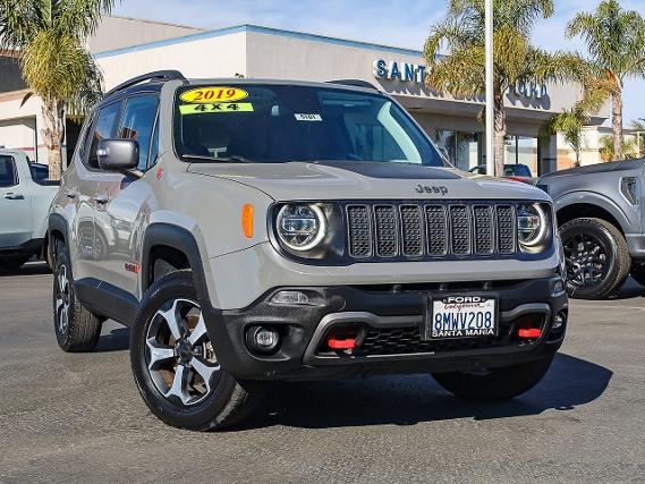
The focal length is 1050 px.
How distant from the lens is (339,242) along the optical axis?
15.5 ft

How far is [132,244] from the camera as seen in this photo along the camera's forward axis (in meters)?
5.96

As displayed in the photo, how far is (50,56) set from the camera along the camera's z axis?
21.0 meters

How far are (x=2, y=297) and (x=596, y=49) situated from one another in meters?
26.4

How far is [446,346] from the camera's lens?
4.92 metres

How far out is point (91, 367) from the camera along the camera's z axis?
7242 millimetres

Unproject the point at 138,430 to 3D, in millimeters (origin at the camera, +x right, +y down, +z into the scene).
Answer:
(-943, 966, 5379)

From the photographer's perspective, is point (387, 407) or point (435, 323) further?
point (387, 407)

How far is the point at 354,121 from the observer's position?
6.35 meters

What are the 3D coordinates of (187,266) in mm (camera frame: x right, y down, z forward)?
(-695, 128, 5402)

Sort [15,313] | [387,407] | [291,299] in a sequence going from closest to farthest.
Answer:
[291,299]
[387,407]
[15,313]

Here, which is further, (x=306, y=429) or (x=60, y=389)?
(x=60, y=389)

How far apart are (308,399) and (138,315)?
4.01ft

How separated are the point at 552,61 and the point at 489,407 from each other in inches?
981

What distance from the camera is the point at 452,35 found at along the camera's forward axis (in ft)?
95.7

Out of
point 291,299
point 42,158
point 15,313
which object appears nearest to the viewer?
point 291,299

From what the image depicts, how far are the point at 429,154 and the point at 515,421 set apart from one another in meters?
1.71

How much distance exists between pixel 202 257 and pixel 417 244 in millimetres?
1011

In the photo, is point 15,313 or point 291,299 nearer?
point 291,299

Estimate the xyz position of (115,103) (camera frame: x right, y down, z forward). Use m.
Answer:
(-1.40, -0.94, 7.10)

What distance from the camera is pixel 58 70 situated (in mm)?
21045

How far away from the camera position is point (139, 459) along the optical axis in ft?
15.8

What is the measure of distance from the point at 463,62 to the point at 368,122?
2297 cm
